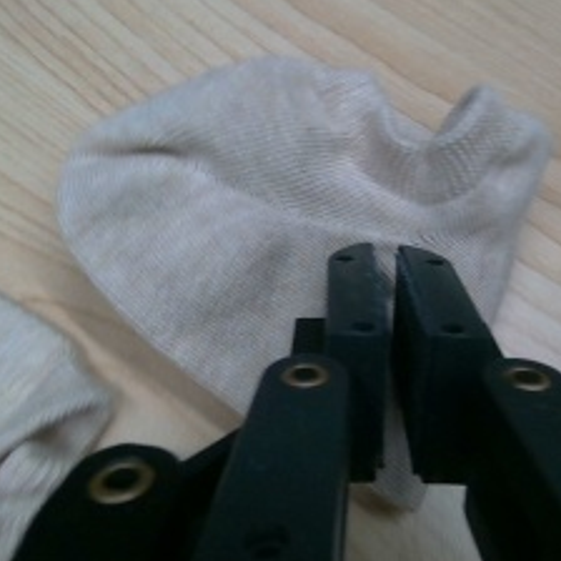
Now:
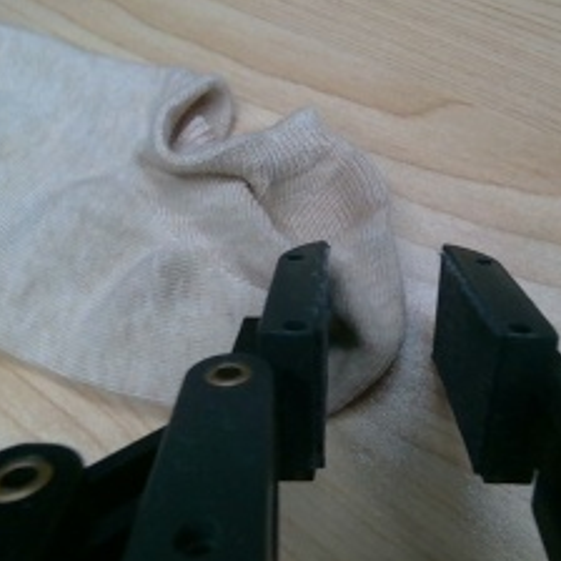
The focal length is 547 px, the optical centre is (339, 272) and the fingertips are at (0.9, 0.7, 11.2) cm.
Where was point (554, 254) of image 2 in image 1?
out of view
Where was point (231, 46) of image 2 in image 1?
[385, 50]
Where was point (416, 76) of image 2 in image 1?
out of view
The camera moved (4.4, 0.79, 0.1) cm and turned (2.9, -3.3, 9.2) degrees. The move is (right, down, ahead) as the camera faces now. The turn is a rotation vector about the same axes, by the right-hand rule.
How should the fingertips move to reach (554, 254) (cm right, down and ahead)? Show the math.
In image 1: out of view, so can't triangulate
Estimated depth ≈ 12.0 cm
Right of the camera = (x - centre x) × depth / focal length = (554 - 339) × 12.0 / 547 = 4.7 cm
Down from the camera = (y - centre y) × depth / focal length = (254 - 272) × 12.0 / 547 = -0.4 cm
Offset = (right, down, depth) - fingertips = (4.7, -0.4, 12.0) - (0.9, 0.7, 11.2) = (3.8, -1.1, 0.8) cm
Would closing now pinch that exact spot? maybe
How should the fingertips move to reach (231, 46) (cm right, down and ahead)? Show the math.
In image 1: (385, 50)
Lens distortion: small
Without the rotation = (385, 50) rotated by (-2.9, 3.3, -9.2) degrees = (382, 74)
Parallax in x = 382 - 231 = 151 px
Pixels from centre = 382 - 339 = 43 px
Depth = (focal length × move right - pixels from centre × move ahead) / parallax = (547 × 4.4 - 43 × 0.1) / 151 = (2406.8 - 4.3) / 151 = 2402.5 / 151 = 15.9 cm
Right of the camera = (x - centre x) × depth / focal length = (231 - 339) × 15.9 / 547 = -3.1 cm
Down from the camera = (y - centre y) × depth / focal length = (46 - 272) × 15.9 / 547 = -6.6 cm
Offset = (right, down, depth) - fingertips = (-3.1, -6.6, 15.9) - (0.9, 0.7, 11.2) = (-4.0, -7.3, 4.7) cm
Would closing now pinch that exact spot? no
